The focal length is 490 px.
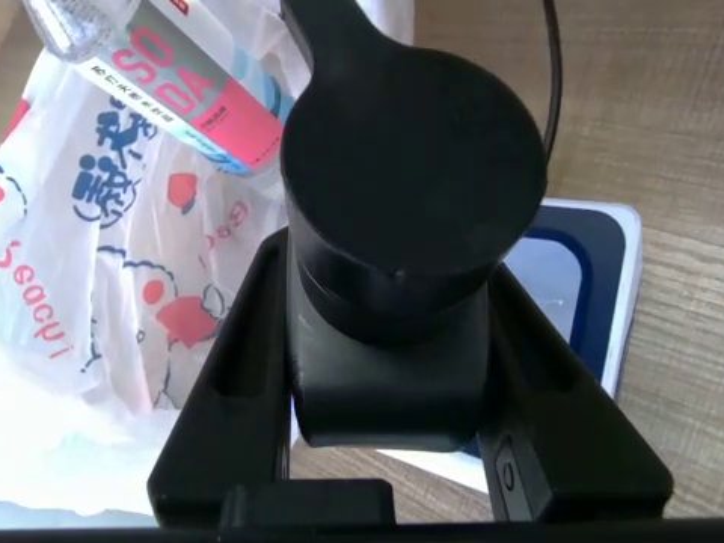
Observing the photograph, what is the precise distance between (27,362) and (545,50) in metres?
0.332

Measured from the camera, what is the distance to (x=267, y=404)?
80mm

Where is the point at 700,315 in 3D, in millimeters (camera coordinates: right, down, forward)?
(136, 18, 208)

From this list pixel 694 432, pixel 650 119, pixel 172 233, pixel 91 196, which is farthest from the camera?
pixel 172 233

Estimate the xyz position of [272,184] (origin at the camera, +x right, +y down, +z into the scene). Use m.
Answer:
(-0.060, -0.058, 0.326)

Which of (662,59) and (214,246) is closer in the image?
(662,59)

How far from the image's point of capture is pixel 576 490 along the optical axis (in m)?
0.069

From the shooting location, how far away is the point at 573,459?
73mm

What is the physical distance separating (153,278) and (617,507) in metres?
0.326

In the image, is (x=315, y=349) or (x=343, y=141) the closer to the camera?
(x=343, y=141)

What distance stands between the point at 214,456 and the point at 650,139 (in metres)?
0.242

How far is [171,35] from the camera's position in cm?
19.4

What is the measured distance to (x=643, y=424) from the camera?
205 mm

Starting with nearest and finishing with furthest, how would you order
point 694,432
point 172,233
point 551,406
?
point 551,406 → point 694,432 → point 172,233

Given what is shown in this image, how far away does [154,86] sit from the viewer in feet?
0.667

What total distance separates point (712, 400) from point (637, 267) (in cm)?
7.7

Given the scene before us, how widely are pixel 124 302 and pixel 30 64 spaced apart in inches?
16.06

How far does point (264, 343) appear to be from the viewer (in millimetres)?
92

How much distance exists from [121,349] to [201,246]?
3.40 inches

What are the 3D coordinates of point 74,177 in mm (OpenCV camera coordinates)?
(-166, -54, 272)

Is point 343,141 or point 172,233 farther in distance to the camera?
point 172,233

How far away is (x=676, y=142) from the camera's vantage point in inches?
9.09

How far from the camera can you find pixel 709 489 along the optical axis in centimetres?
19.1
